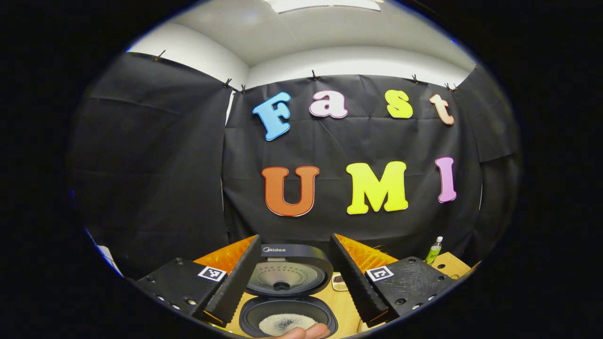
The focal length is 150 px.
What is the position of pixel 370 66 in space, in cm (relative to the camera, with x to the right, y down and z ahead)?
(60.9, -103.5, 91.1)

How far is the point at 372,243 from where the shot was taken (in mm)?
658

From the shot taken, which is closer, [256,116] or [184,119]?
[184,119]

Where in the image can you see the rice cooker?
[289, 301]

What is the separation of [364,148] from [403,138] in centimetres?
26.3

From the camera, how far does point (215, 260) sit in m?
0.079

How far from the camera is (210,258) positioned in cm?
8.0

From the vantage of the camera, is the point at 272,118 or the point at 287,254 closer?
the point at 287,254

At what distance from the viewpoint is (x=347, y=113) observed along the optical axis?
2.686 feet

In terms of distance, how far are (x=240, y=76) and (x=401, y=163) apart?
212.0 cm

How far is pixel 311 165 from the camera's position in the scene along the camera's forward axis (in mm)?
813

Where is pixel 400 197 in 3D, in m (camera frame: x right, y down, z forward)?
(0.543, 0.176, 0.679)

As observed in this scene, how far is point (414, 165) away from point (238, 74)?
87.32 inches

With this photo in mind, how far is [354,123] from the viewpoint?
0.800 m

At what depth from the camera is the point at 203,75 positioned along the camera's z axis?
2.089 ft

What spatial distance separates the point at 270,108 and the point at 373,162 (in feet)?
2.451

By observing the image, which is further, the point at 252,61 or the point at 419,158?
the point at 252,61

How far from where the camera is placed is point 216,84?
76.7 cm
